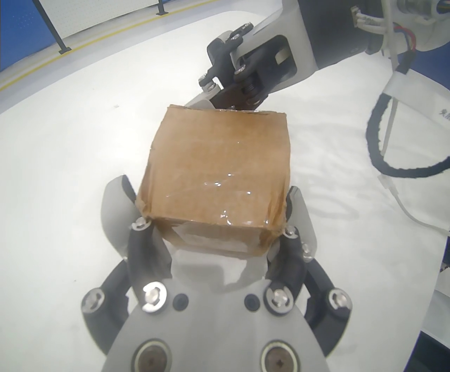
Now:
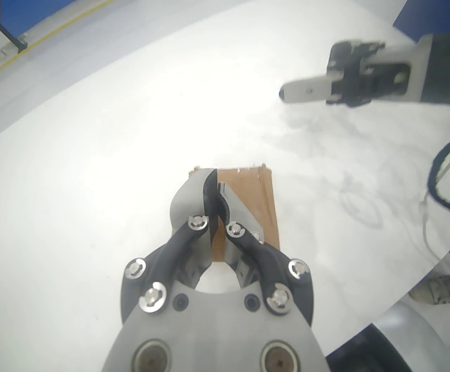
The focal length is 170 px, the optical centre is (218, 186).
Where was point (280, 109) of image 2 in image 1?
hidden
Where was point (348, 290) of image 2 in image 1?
[384, 279]
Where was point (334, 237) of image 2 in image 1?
[340, 217]
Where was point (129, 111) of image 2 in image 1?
[51, 134]
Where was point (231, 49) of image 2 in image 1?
[168, 62]
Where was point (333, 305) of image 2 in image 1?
[377, 308]
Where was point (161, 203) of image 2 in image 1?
[96, 237]
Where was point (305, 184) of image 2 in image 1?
hidden
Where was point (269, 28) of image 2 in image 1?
[202, 43]
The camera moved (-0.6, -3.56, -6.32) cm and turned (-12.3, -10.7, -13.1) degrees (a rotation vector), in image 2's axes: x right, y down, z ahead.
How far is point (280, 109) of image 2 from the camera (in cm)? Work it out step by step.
Match in image 1: hidden, so can't triangulate
Estimated depth ≈ 26.7 cm
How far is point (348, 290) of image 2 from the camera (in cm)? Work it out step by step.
Match in image 1: (384, 279)
Lens distortion: too large to triangulate
Estimated depth ≈ 18.2 cm
